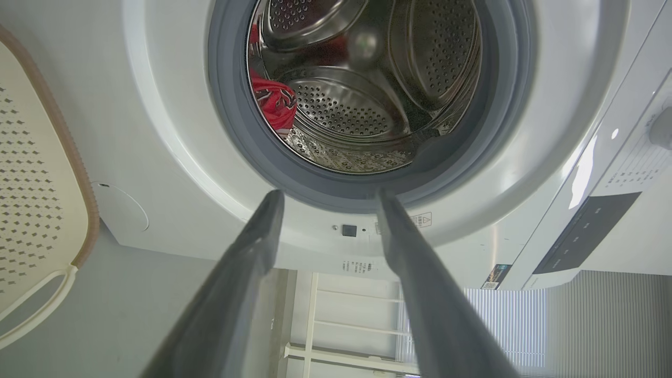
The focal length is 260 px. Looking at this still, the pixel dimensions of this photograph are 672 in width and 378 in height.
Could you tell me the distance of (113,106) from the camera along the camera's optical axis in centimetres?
31.9

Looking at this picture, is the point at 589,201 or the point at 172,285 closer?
the point at 589,201

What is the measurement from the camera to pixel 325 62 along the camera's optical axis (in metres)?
0.649

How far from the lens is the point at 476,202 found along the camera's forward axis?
0.346 metres

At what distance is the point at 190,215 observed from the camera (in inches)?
16.28

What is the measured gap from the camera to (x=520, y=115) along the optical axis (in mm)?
278

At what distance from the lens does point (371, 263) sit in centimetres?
41.9

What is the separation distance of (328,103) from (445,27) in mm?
324

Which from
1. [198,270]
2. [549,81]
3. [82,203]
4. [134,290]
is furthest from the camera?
[198,270]

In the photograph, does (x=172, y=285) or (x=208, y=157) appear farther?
(x=172, y=285)

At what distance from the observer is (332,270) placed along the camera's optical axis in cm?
44.3

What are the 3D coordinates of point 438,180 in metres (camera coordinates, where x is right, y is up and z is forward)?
(0.136, 0.000, 0.337)

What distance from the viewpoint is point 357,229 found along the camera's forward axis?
40.9 centimetres

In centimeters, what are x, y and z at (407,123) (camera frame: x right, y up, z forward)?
(20.0, 15.8, 71.1)

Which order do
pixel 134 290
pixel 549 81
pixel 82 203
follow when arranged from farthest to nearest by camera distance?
pixel 134 290, pixel 82 203, pixel 549 81

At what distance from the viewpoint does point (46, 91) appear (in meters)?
0.273

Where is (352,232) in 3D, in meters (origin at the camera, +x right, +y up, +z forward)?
(0.028, -0.083, 0.414)

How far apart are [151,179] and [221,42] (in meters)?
0.233

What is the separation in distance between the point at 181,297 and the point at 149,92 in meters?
0.633

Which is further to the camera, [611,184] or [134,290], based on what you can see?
[134,290]

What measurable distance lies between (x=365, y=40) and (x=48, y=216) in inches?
25.51

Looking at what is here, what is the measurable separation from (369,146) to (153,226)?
54.6 centimetres

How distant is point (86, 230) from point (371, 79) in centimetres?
62.0
